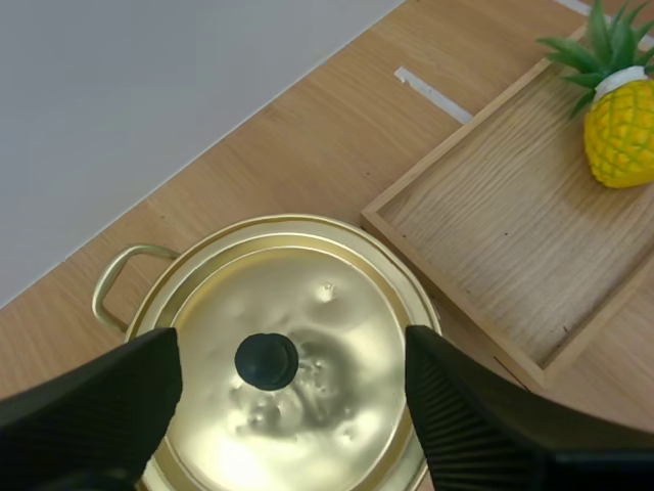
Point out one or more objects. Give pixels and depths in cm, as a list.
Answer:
- round gold metal lid (342, 327): 20.9 cm

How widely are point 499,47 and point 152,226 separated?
340 mm

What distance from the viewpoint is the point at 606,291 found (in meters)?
0.260

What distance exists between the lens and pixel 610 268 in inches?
10.42

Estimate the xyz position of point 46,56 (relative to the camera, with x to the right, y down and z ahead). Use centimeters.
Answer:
(-15.6, -10.0, 21.6)

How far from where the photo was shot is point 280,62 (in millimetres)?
338

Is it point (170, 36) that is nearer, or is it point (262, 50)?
point (170, 36)

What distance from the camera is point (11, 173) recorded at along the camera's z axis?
0.810 ft

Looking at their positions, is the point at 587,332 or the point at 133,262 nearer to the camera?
the point at 587,332

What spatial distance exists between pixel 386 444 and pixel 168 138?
26.6cm

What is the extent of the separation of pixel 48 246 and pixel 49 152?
88 millimetres

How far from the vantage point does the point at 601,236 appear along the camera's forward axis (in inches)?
10.77

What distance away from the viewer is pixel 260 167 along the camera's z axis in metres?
0.337

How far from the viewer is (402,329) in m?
0.206

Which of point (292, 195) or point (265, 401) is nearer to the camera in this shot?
point (265, 401)

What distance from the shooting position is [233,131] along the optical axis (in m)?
0.354

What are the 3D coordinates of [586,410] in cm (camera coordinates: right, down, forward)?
(15.6, 10.5, 24.3)
